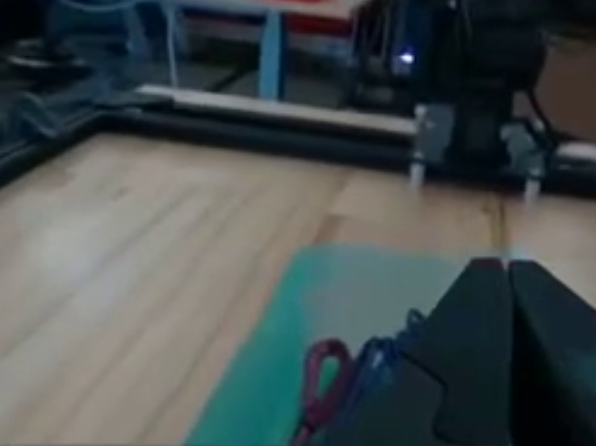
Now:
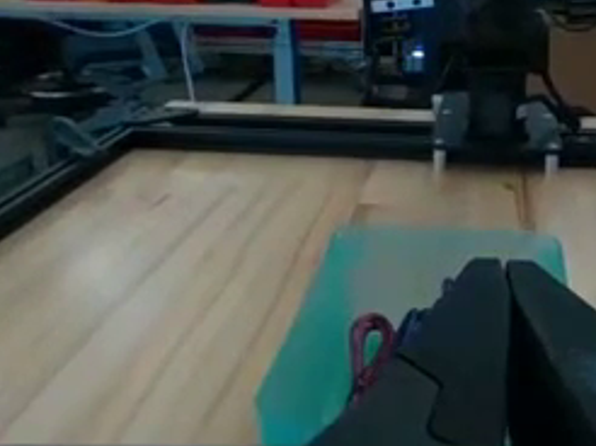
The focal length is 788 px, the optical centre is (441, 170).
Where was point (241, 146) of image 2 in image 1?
[214, 140]
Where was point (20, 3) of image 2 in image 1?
out of view
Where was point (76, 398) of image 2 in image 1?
[5, 402]
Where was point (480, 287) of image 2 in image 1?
on the gripper
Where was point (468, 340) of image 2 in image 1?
on the gripper
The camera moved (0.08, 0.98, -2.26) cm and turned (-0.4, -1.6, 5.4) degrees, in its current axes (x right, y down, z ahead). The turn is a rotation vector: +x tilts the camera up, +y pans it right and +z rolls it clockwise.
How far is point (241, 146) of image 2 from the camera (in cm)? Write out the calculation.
Match in image 1: (214, 140)
Lens distortion: small
Without the rotation = (214, 140) rotated by (0.4, 1.6, -5.4) degrees = (236, 155)
Disparity in y = 155 - 146 = 9 px, too small to triangulate
Depth by eye: about 79.0 cm
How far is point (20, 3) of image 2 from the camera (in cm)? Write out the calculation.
Match in image 1: out of view, so can't triangulate
Depth by eye: about 223.4 cm
